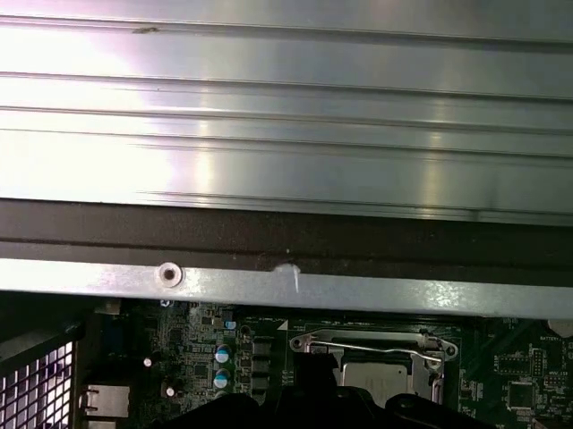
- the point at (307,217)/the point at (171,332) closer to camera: the point at (307,217)
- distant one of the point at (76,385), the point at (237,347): the point at (237,347)
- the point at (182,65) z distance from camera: 23.8 centimeters
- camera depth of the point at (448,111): 23.8 centimeters
